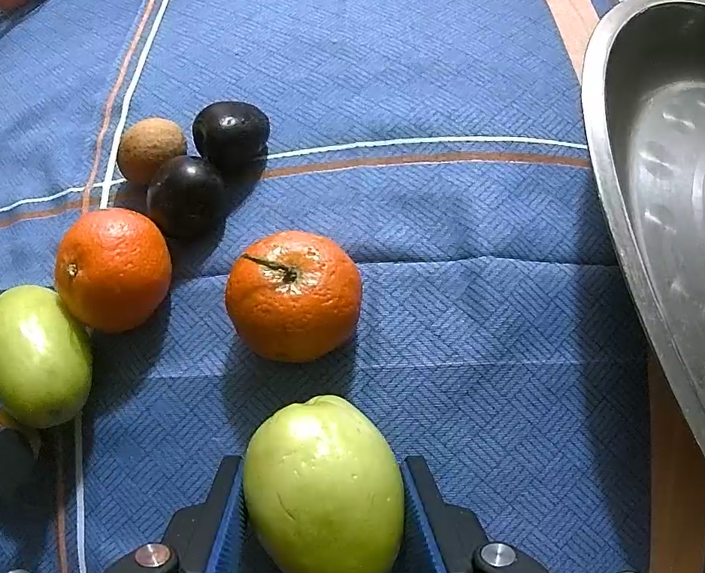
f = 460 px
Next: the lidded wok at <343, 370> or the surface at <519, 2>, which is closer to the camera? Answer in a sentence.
I can't see the lidded wok here.

If you stretched a string from the surface at <133, 137> straight to the surface at <388, 151>, how long would it be (mm)? Tell me briefly.
Looks like 90 mm.

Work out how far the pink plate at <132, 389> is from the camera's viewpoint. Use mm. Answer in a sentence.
I can't tell, because I don't see any pink plate.

If you stretched a string from the surface at <522, 313> straight to the pale green pointed fruit at <325, 498>, how long would it be (mm)? Tell me briefly.
Looks like 80 mm.

At what distance from the camera does the surface at <513, 367> appear (mm)? Tell me briefly.
About 127 mm from the camera.

